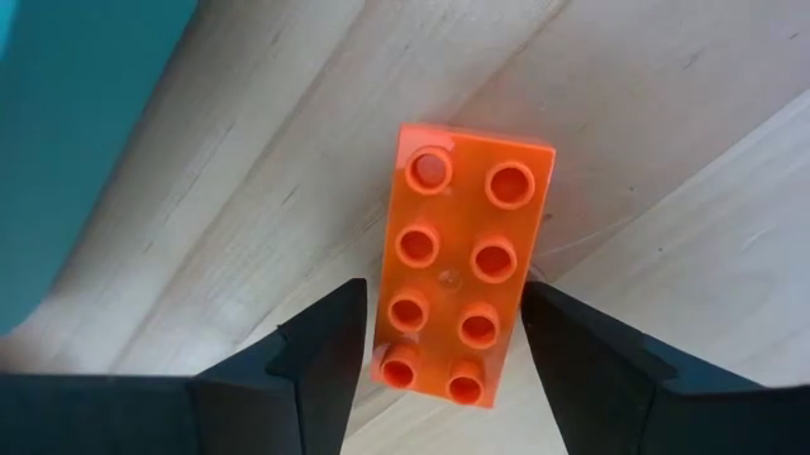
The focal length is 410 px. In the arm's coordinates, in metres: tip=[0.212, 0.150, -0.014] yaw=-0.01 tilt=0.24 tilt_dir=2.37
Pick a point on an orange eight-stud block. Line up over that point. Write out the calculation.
Orange eight-stud block: pixel (462, 264)
Where the gripper would land: (447, 302)
Gap right in the image ≈ 0.005 m
Gap up in the image ≈ 0.017 m
Image right, in the arm's axes = (cos(yaw), sin(yaw)) = (cos(-0.01), sin(-0.01)) = (1.000, -0.010)
Image up, in the arm's axes = (-sin(yaw), cos(yaw)) = (0.010, 1.000)
Move = gap right × image right + gap up × image up = 0.005 × (1.000, -0.010) + 0.017 × (0.010, 1.000) = (0.005, 0.017) m
Goal = tip + move = (0.212, 0.150) + (0.005, 0.017) = (0.217, 0.167) m
Distance to move = √(0.005² + 0.017²) = 0.018 m
Already lined up (within 0.02 m)? 0.018 < 0.02, so yes
